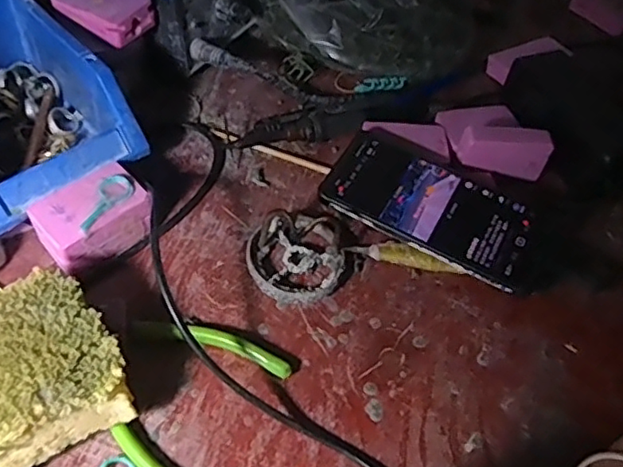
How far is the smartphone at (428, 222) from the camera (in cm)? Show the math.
Opposite edges: (337, 159), (537, 258)
Physical size parallel to the image plane ≈ 16.6 cm
Apparent size = √((537 − 337)² + (258 − 159)²) = 223 px
Focal length ≈ 600 px
Depth = focal length × physical size ÷ apparent size = 600 × 16.6 ÷ 223 = 44.7 cm
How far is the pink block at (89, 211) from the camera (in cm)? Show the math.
Opposite edges: (42, 244), (150, 188)
Physical size parallel to the image plane ≈ 8.4 cm
Apparent size = √((150 − 42)² + (244 − 188)²) = 122 px
Depth = focal length × physical size ÷ apparent size = 600 × 8.4 ÷ 122 = 41.3 cm
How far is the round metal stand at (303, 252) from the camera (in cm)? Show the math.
Opposite edges: (245, 257), (350, 257)
Physical size parallel to the image plane ≈ 7.4 cm
Apparent size = 350 − 245 = 105 px
Depth = focal length × physical size ÷ apparent size = 600 × 7.4 ÷ 105 = 42.3 cm
